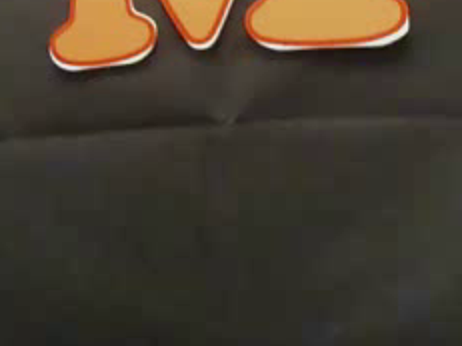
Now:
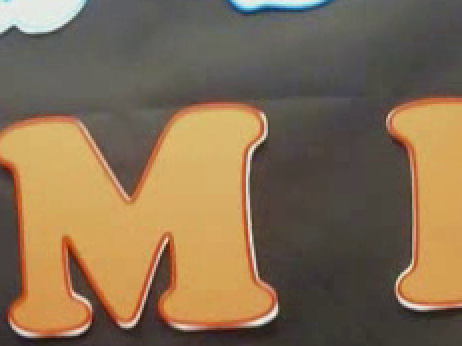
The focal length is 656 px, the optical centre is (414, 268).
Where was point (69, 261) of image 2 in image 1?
out of view
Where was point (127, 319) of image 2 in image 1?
[201, 38]
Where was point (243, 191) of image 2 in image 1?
out of view
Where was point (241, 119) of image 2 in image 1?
out of view
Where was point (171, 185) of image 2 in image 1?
out of view
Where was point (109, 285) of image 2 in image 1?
out of view
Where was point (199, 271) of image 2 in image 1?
out of view
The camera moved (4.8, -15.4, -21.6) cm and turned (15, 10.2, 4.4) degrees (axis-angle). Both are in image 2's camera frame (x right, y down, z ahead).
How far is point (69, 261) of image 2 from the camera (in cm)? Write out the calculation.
Same point in image 1: out of view, so can't triangulate
Depth by eye ≈ 80.4 cm
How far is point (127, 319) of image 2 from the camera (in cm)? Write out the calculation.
Same point in image 1: (201, 38)
Lens distortion: too large to triangulate
Depth by eye ≈ 81.1 cm
